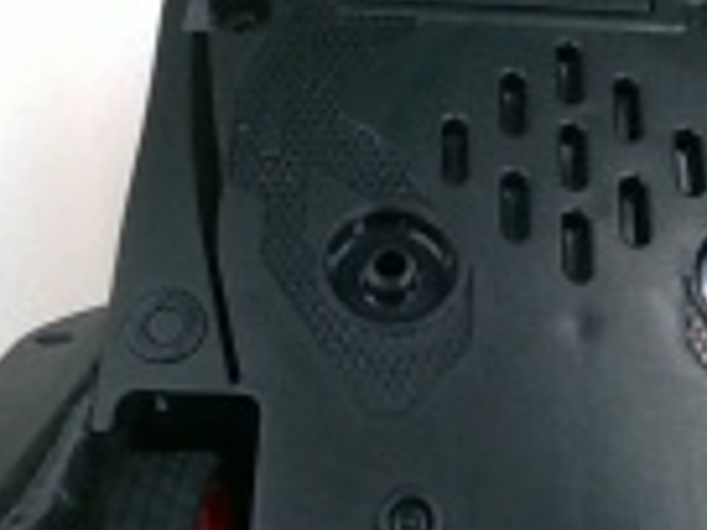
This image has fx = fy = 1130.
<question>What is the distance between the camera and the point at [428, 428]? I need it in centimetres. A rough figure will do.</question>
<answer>8 centimetres</answer>
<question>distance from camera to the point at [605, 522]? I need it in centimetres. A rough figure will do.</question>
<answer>7 centimetres</answer>
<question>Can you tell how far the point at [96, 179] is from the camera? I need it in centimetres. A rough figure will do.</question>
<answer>23 centimetres</answer>
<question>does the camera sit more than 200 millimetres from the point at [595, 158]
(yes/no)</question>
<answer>No</answer>
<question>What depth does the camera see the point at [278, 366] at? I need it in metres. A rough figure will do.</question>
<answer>0.08 metres</answer>
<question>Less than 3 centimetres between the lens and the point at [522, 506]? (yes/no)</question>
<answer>No</answer>
